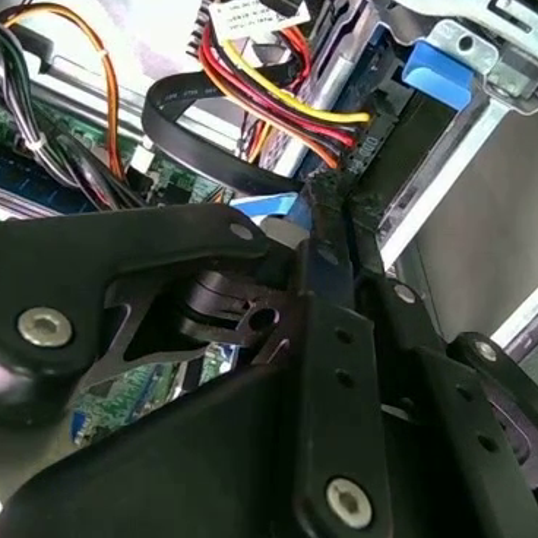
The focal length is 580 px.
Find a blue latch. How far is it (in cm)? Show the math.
Pixel: (452, 66)
Opposite edges: (407, 59), (473, 93)
Apparent span = √((473 - 407)² + (93 - 59)²) = 74 px
Real span ≈ 1.8 cm
Distance from the camera = focal length × real span / apparent span = 580 × 1.8 / 74 = 14.1 cm
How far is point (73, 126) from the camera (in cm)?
29.8
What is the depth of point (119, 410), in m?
0.419
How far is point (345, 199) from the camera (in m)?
0.154
